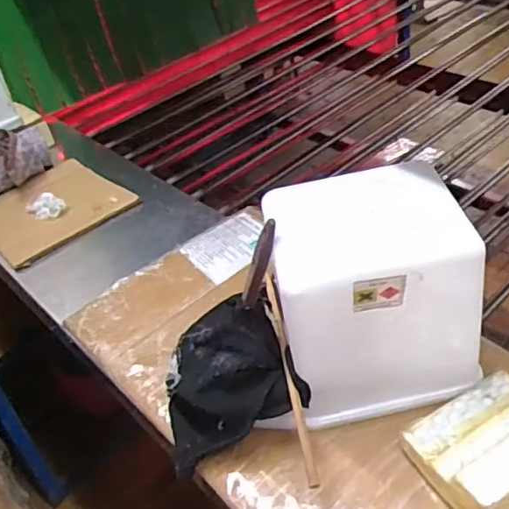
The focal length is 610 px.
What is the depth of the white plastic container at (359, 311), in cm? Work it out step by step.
Edges: (364, 169), (413, 408)
Physical size ≈ 20.3 cm
Size in the image = sqrt((413 - 364)^2 + (408 - 169)^2) = 244 px
Distance from the camera = focal length * physical size / size in the image = 610 * 20.3 / 244 = 50.8 cm
